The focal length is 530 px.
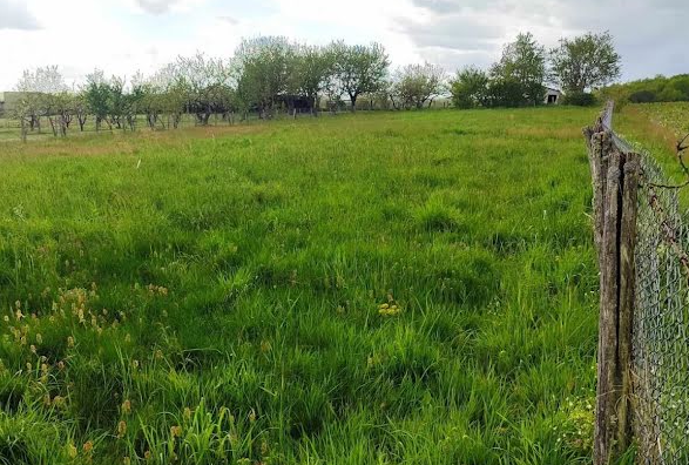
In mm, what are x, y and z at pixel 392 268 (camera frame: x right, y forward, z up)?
(465, 5199, -355)

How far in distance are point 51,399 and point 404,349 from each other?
7.54 feet

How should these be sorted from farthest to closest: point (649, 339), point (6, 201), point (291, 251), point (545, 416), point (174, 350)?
point (6, 201) > point (291, 251) > point (174, 350) > point (545, 416) > point (649, 339)

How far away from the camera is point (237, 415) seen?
3.06 meters

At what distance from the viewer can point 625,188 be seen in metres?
2.37

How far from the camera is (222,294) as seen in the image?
4.63 metres

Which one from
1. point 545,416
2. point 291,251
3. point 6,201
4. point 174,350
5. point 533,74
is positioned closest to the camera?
point 545,416

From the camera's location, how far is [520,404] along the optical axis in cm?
319

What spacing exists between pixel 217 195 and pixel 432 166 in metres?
5.38

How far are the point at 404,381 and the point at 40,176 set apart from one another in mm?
9980

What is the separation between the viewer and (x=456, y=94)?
250ft

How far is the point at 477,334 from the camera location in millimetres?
4118

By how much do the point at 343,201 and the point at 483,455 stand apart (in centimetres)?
570

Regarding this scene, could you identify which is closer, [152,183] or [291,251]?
[291,251]

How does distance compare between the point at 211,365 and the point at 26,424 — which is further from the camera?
the point at 211,365

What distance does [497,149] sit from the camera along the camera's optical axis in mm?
15133

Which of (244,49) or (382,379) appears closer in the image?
(382,379)

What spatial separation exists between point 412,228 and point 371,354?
11.3 ft

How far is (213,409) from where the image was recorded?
3.05 meters

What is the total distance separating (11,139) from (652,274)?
39980mm

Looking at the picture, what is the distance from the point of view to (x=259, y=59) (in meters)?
64.5

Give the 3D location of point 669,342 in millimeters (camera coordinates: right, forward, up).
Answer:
(1390, 2345, -474)

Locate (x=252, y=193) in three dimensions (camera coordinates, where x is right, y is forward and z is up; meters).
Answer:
(-1.56, 8.87, 0.66)
